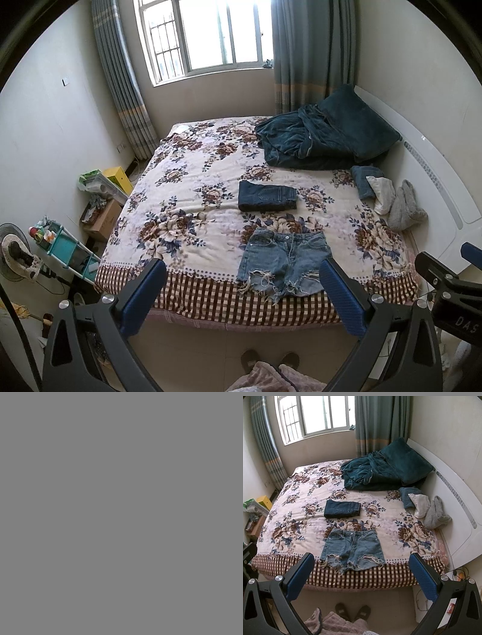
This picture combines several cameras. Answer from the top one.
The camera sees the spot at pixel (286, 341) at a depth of 878 mm.
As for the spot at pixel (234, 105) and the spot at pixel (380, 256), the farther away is the spot at pixel (234, 105).
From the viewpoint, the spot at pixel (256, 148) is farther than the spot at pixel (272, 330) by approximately 686 mm.
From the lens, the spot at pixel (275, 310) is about 631 mm away.
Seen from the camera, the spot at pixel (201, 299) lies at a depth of 671 mm.
